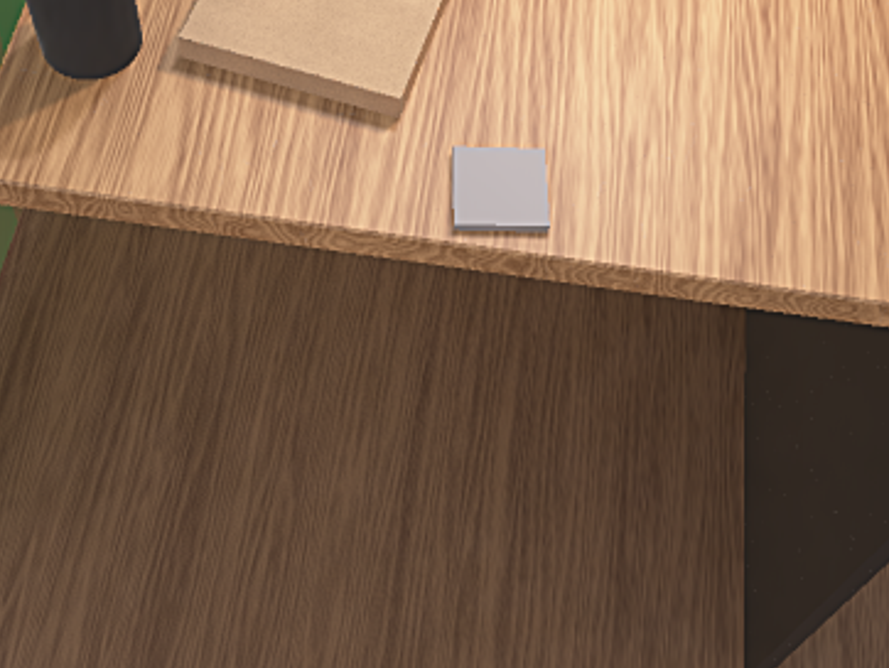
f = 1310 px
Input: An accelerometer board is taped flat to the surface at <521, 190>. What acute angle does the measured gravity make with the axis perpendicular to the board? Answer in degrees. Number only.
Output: 0
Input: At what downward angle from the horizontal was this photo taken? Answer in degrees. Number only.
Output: 62
